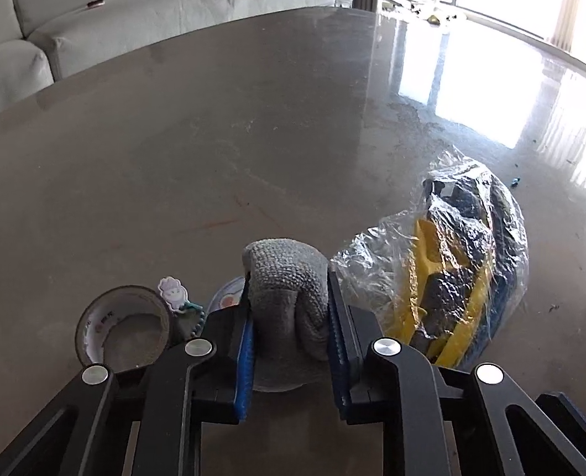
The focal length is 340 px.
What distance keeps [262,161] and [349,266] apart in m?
0.129

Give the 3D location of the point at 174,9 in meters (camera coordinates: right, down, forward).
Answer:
(-0.410, -0.776, 0.925)

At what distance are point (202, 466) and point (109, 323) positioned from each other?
0.079 meters

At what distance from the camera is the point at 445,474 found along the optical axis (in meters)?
0.044

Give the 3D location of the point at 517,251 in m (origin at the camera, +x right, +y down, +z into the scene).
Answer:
(0.101, 0.009, 0.130)

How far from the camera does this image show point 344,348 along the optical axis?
0.082 metres

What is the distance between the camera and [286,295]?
0.098m

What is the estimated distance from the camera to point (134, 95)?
1.023ft

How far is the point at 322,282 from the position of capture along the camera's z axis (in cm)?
10.5

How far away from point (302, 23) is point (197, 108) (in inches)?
14.05

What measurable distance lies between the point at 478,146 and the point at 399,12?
121.51 inches

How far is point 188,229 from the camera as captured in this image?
0.627ft

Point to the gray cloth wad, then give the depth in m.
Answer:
(283, 308), 0.098 m

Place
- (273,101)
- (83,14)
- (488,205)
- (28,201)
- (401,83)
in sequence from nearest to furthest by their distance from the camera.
1. (488,205)
2. (28,201)
3. (273,101)
4. (401,83)
5. (83,14)

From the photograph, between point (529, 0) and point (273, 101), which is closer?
point (273, 101)

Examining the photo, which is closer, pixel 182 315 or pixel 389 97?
pixel 182 315

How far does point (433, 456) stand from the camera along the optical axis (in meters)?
0.049

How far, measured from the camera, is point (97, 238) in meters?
0.183
